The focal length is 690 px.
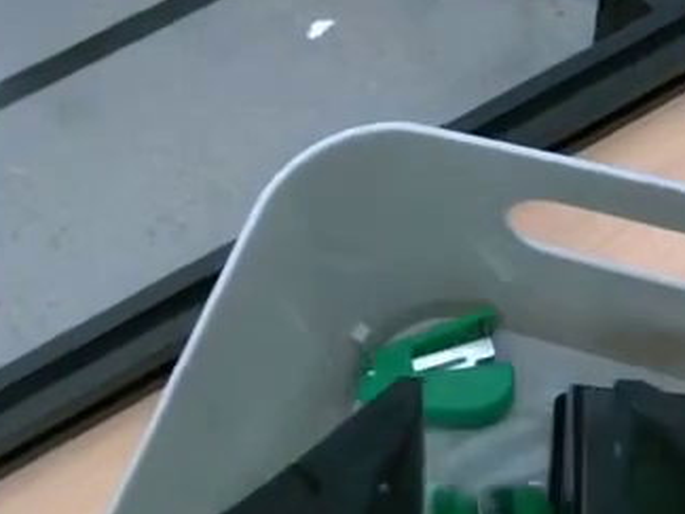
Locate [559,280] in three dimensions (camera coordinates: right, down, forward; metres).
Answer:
(0.049, 0.005, 0.148)

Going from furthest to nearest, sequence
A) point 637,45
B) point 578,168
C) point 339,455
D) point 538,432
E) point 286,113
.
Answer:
point 286,113 > point 637,45 > point 538,432 > point 578,168 > point 339,455

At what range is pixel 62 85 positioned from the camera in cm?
145.6

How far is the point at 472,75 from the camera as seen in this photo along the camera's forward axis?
1.239 meters

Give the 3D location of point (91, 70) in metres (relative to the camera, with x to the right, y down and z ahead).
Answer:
(-0.486, -0.367, 1.456)

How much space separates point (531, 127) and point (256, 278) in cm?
10.3

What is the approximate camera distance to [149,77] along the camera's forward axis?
141.7cm

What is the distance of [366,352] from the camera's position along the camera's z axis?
0.179 m

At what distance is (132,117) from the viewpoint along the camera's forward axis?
1.380 metres

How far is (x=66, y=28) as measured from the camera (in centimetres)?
154.7

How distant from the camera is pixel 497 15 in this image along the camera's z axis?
1.290m

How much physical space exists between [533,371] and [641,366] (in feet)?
0.094

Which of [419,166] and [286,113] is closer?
[419,166]

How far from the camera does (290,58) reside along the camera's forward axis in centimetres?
135.5

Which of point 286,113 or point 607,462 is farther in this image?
point 286,113

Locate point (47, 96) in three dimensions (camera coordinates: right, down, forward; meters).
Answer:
(-0.568, -0.314, 1.454)

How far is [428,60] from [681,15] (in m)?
1.125

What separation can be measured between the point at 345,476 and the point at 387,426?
0.014 m

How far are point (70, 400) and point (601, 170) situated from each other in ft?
0.493

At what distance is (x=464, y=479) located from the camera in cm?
17.2

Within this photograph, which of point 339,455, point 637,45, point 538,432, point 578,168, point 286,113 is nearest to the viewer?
point 339,455

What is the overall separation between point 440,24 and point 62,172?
0.759 metres

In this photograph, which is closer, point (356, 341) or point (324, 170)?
point (324, 170)
